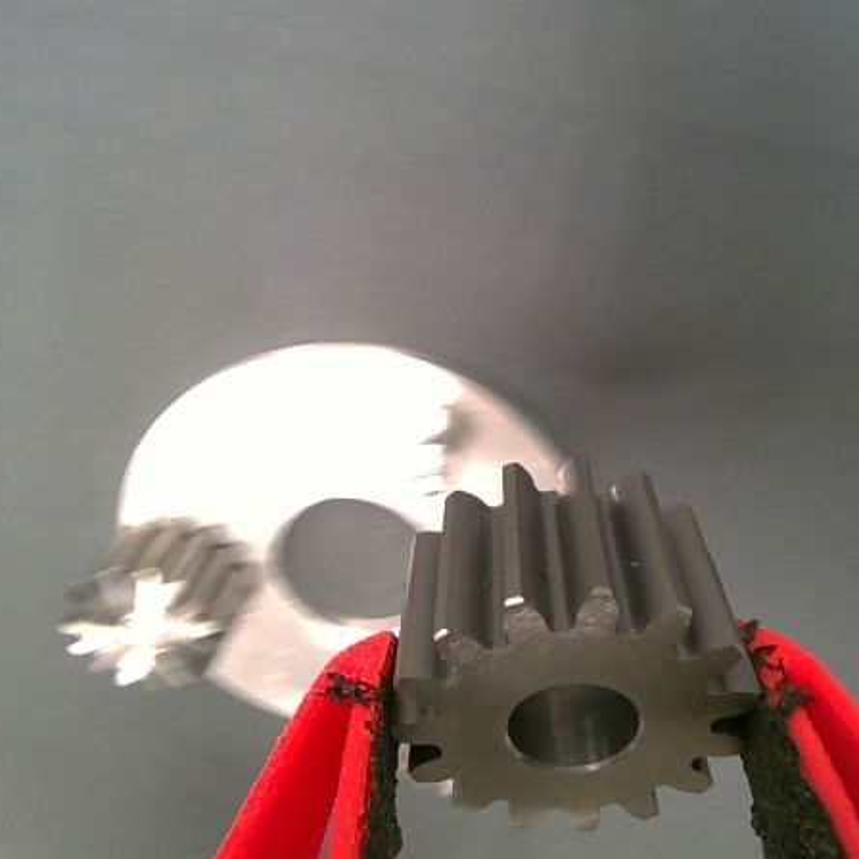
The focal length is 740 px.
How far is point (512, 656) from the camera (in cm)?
7.6
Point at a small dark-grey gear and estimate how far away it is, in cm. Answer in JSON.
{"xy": [572, 670], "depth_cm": 7.8}
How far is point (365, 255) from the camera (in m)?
0.181
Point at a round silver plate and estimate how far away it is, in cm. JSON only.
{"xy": [303, 426], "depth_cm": 19.6}
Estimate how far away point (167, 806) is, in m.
0.279
